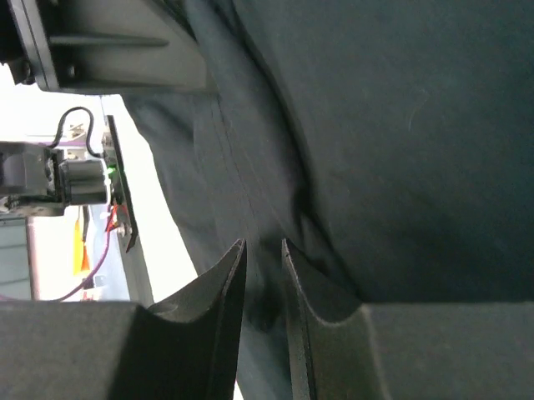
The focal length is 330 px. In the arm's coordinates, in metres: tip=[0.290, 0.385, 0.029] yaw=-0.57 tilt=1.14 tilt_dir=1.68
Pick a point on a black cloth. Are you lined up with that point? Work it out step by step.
Black cloth: at (364, 135)
Spot straight below the gripper: (280, 243)
Offset right in the picture ~ 0.041 m
Offset up in the picture ~ 0.047 m
Picture right, in the arm's axes = (cos(yaw), sin(yaw)) = (cos(-0.57), sin(-0.57)) = (0.842, -0.540)
Picture up, in the arm's axes = (-sin(yaw), cos(yaw)) = (0.540, 0.842)
Move = offset right * picture right + offset up * picture up = 0.041 * (0.842, -0.540) + 0.047 * (0.540, 0.842) = (0.060, 0.017) m
Target = tip + move = (0.290, 0.385) + (0.060, 0.017) = (0.350, 0.402) m
Distance to move = sqrt(0.060**2 + 0.017**2) = 0.062 m
Lined up (within 0.02 m)? 0.062 >= 0.02, so no
